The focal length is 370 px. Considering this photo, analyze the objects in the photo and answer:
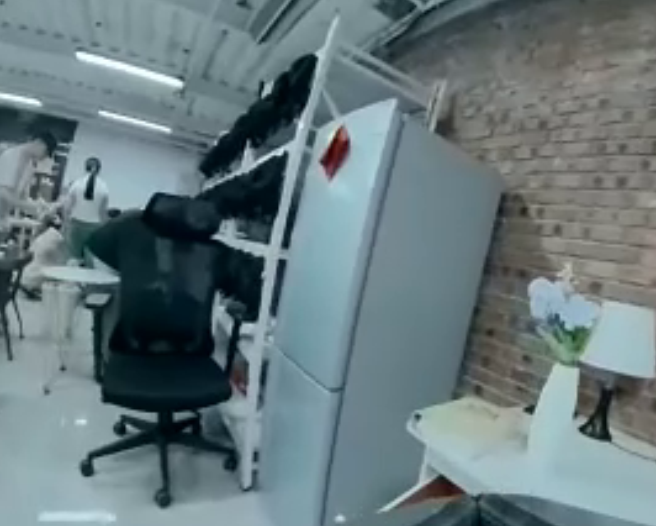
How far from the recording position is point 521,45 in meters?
1.43

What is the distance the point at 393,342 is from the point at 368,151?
58.1 cm

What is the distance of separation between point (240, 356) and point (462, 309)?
1114 mm

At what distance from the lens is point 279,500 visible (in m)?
1.31

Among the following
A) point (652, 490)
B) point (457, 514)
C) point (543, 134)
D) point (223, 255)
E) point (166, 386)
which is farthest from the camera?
point (223, 255)

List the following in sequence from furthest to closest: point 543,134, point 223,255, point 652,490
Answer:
point 223,255
point 543,134
point 652,490

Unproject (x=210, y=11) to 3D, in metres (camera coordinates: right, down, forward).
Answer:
(-1.071, -2.044, 2.990)

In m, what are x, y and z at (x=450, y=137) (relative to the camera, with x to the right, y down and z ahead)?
(0.557, -0.629, 1.733)

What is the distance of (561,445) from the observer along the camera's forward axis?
21.05 inches

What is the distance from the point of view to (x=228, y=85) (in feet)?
15.43

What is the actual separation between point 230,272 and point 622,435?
1732 millimetres

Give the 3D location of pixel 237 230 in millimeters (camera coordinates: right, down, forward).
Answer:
(-543, -195, 2377)

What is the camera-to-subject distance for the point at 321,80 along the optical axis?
1.50 metres

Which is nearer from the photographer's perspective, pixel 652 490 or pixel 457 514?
pixel 457 514

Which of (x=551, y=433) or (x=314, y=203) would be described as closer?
(x=551, y=433)

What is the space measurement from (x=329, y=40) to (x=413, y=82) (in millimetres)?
449

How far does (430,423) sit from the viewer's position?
0.68m

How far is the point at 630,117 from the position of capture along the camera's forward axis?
925 millimetres

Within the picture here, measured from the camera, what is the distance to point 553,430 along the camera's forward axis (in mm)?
540

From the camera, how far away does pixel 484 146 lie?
59.44 inches

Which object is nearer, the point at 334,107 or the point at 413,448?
the point at 413,448

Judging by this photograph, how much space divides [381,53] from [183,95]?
295.5 centimetres

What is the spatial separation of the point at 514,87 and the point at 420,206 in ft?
2.70
